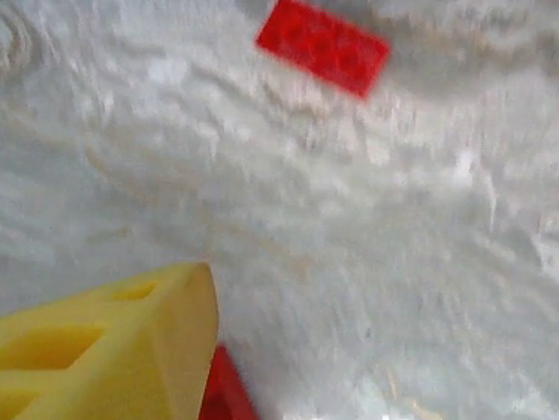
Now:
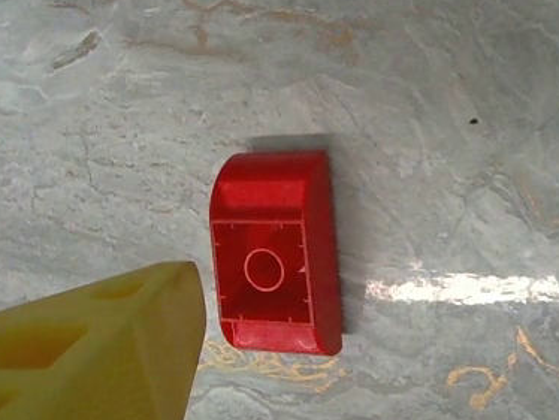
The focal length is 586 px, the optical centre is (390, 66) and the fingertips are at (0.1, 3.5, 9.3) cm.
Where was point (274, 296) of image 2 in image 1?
out of view
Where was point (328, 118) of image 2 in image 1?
[279, 315]
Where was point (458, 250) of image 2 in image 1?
[344, 412]
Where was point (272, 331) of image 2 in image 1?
out of view
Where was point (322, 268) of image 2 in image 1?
out of view
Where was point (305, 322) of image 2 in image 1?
out of view
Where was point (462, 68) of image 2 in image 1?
[368, 299]
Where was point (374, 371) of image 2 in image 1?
out of view
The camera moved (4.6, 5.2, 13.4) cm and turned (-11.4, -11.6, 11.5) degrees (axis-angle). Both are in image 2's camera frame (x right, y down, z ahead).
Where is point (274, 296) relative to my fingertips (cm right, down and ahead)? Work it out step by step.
Same point in image 1: out of view, so can't triangulate
Estimated depth ≈ 17.2 cm
Right of the camera = (x − centre x) × depth ÷ focal length = (274 − 390) × 17.2 ÷ 586 = -3.4 cm
Down from the camera = (y − centre y) × depth ÷ focal length = (296 − 66) × 17.2 ÷ 586 = 6.8 cm
Offset = (right, down, depth) − fingertips = (-3.4, 6.8, 17.2) − (0.1, 3.5, 9.3) = (-3.5, 3.3, 7.9) cm
If I closed now, would that point be between the fingertips? no
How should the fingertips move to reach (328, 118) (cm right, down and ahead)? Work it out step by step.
Same point in image 1: (279, 315)
Lens distortion: small
Corrected for the turn = (279, 315) rotated by (11.4, 11.6, -11.5) degrees = (438, 189)
Shift in x = 438 − 328 = 110 px
Pixels from centre = 438 − 390 = 48 px
Depth = (focal length × move right − pixels from centre × move ahead) ÷ shift = (586 × 4.6 − 48 × 13.4) ÷ 110 = (2695.6 − 643.2) ÷ 110 = 2052.4 ÷ 110 = 18.7 cm
Right of the camera = (x − centre x) × depth ÷ focal length = (328 − 390) × 18.7 ÷ 586 = -2.0 cm
Down from the camera = (y − centre y) × depth ÷ focal length = (118 − 66) × 18.7 ÷ 586 = 1.7 cm
Offset = (right, down, depth) − fingertips = (-2.0, 1.7, 18.7) − (0.1, 3.5, 9.3) = (-2.1, -1.8, 9.4) cm
If I closed now, would that point be between the fingertips? no
